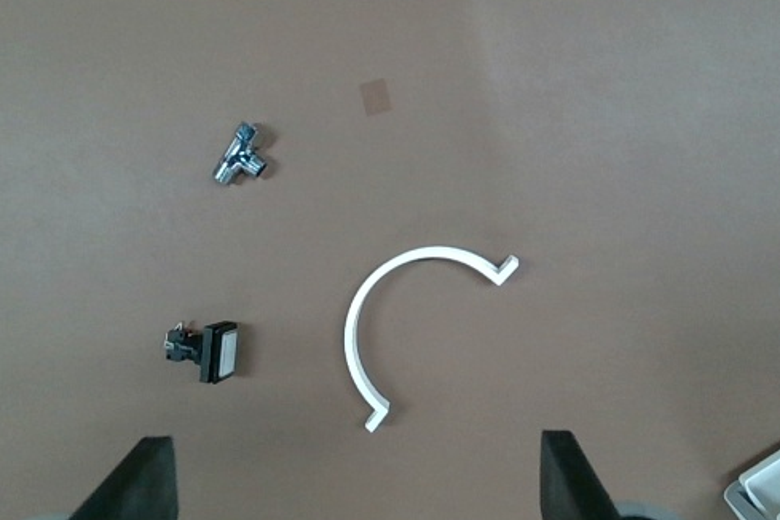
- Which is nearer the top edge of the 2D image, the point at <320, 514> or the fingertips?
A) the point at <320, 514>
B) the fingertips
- B)
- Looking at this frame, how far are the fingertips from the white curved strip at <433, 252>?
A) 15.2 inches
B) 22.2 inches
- A)
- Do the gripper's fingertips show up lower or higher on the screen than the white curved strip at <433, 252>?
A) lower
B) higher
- A)
